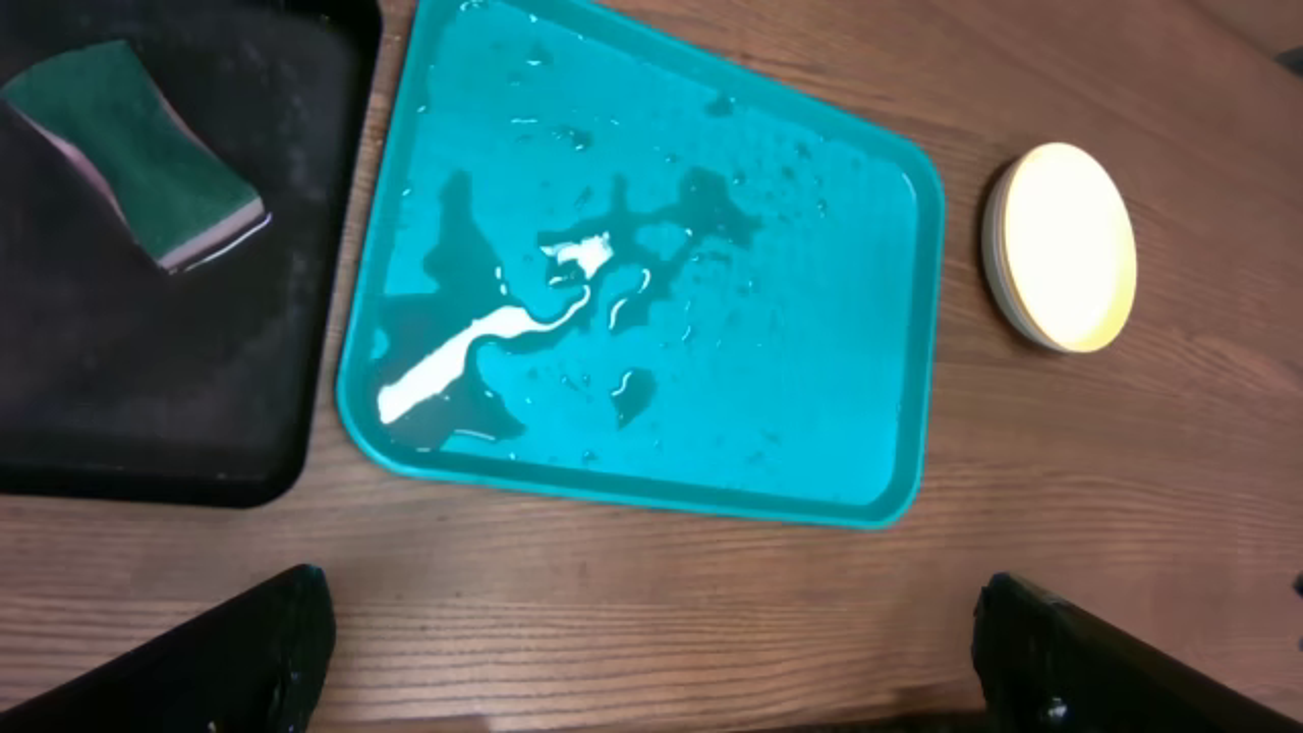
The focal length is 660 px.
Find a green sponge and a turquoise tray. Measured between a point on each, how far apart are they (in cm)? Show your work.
Green sponge: pixel (88, 98), depth ≈ 29.0 cm
Turquoise tray: pixel (644, 324), depth ≈ 42.9 cm
Gap across the image ≈ 26.1 cm
Depth gap = 42.9 - 29.0 = 13.9 cm
Straight-line distance = √(gap across the image² + depth gap²) = √(26.1² + 13.9²) = 29.6 cm
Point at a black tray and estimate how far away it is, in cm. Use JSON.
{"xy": [159, 363], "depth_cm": 31.8}
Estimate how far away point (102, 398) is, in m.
0.31
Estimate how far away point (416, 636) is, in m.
0.36
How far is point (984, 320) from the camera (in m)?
0.57
